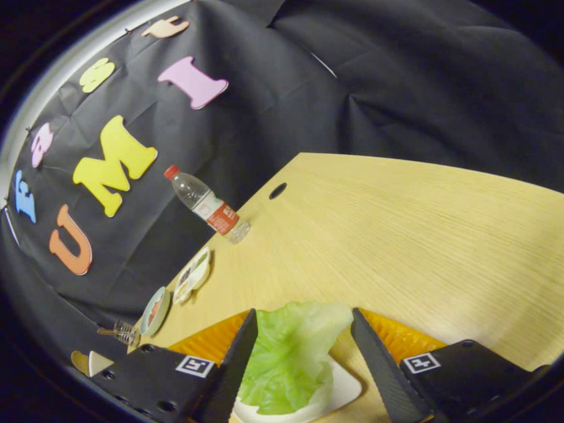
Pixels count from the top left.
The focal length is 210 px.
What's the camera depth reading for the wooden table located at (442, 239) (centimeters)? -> 12.1 cm
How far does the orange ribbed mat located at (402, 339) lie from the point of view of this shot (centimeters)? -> 7.9 cm
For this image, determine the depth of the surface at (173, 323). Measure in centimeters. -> 38.2 cm
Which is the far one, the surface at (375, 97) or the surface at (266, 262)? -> the surface at (375, 97)
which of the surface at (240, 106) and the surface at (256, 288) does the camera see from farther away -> the surface at (240, 106)
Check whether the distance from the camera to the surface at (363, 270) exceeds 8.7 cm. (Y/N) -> Y
